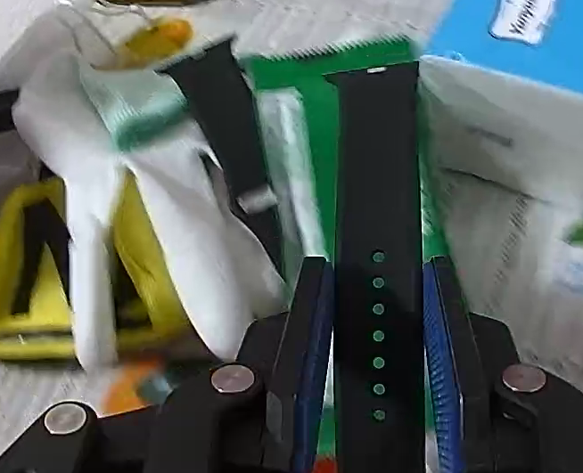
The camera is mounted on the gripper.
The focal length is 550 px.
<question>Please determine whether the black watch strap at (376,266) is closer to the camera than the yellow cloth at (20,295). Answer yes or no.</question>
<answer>Yes</answer>
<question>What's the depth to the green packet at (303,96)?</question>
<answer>17.2 centimetres</answer>
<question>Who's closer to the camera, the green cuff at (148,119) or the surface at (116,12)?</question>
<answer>The green cuff at (148,119)</answer>
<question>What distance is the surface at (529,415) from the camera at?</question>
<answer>7.0 centimetres</answer>
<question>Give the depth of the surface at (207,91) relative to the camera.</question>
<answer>18.3 centimetres</answer>
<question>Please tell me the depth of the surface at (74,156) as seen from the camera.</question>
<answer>17.5 centimetres</answer>
